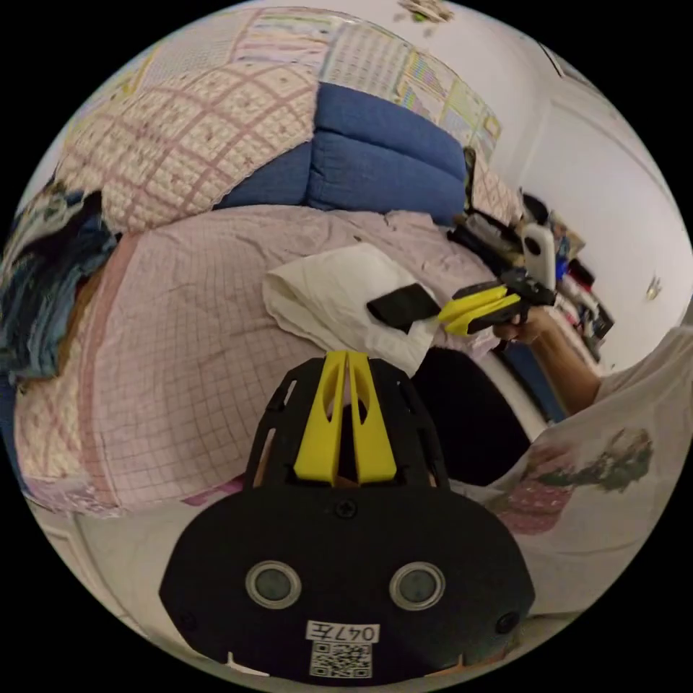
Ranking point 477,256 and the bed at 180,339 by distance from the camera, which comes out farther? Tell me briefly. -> Looks like point 477,256.
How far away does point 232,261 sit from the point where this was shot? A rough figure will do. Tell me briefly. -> Roughly 517 millimetres from the viewpoint.
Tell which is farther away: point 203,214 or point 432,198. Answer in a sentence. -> I'd go with point 432,198.
